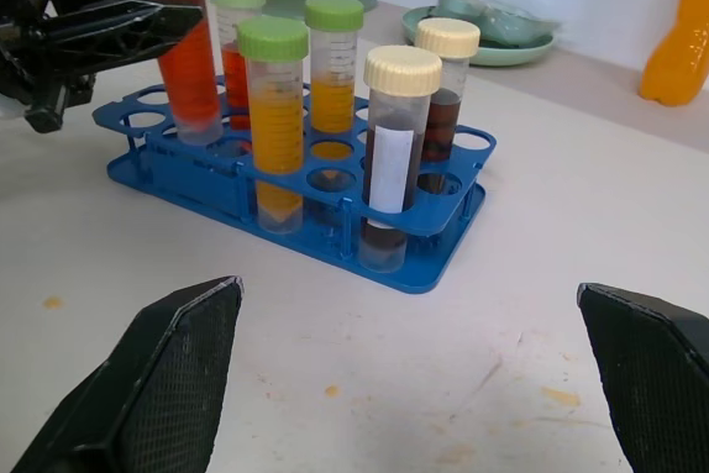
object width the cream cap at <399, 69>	1.3 in
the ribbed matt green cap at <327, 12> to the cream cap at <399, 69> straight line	3.7 in
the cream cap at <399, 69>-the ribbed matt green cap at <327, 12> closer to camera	the cream cap
